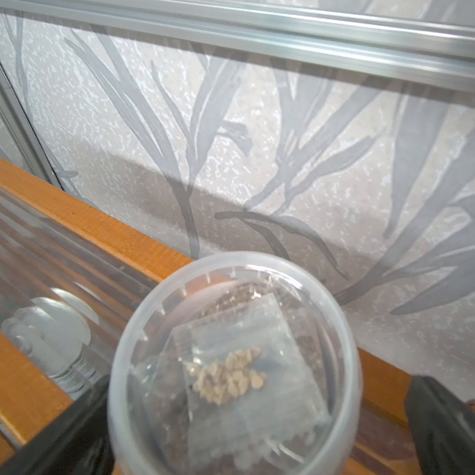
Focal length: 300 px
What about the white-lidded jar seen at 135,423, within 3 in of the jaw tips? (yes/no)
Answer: Yes
